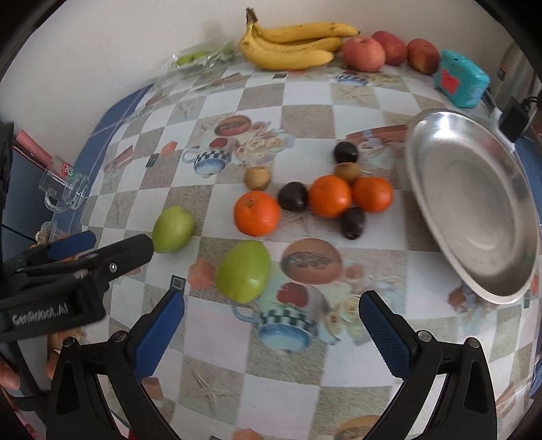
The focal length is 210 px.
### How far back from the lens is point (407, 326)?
67 mm

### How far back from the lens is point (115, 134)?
334 mm

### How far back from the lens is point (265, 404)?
138 mm

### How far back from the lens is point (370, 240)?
169 mm

